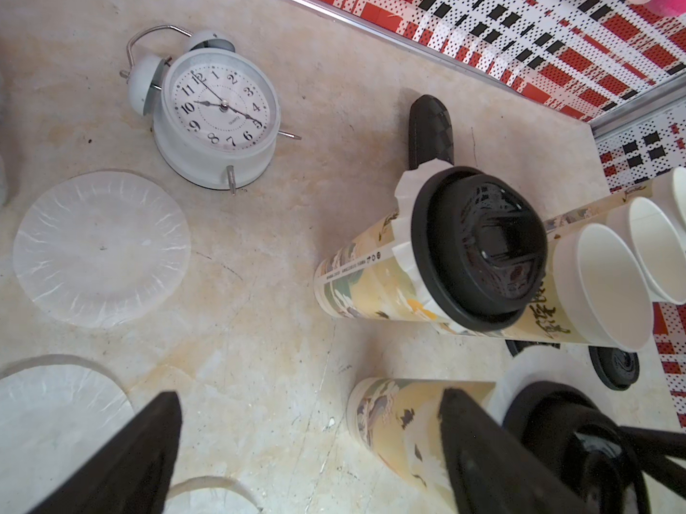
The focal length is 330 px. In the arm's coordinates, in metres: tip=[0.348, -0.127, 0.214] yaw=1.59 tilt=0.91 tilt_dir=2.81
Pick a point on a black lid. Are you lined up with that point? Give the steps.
Black lid: at (476, 225)
Spot straight below the gripper: (211, 374)
Gap right in the image ≈ 0.104 m
Gap up in the image ≈ 0.073 m
Image right, in the arm's axes = (cos(yaw), sin(yaw)) = (cos(1.59), sin(1.59)) = (-0.019, 1.000)
Image up, in the arm's axes = (-sin(yaw), cos(yaw)) = (-1.000, -0.019)
Move = gap right * image right + gap up * image up = 0.104 * (-0.019, 1.000) + 0.073 * (-1.000, -0.019) = (-0.075, 0.103) m
New position = tip + move = (0.348, -0.127) + (-0.075, 0.103) = (0.273, -0.024) m
Length of the move = sqrt((-0.075)^2 + 0.103^2) = 0.127 m
Lined up (within 0.02 m)? 0.127 >= 0.02, so no
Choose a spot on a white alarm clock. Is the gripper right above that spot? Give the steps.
White alarm clock: at (209, 99)
Spot straight below the gripper: (211, 374)
Gap right in the image ≈ -0.029 m
Gap up in the image ≈ 0.214 m
Image right, in the arm's axes = (cos(yaw), sin(yaw)) = (cos(1.59), sin(1.59)) = (-0.019, 1.000)
Image up, in the arm's axes = (-sin(yaw), cos(yaw)) = (-1.000, -0.019)
Move = gap right * image right + gap up * image up = -0.029 * (-0.019, 1.000) + 0.214 * (-1.000, -0.019) = (-0.213, -0.033) m
New position = tip + move = (0.348, -0.127) + (-0.213, -0.033) = (0.135, -0.160) m
Length of the move = sqrt((-0.213)^2 + (-0.033)^2) = 0.216 m
Lined up (within 0.02 m)? 0.216 >= 0.02, so no
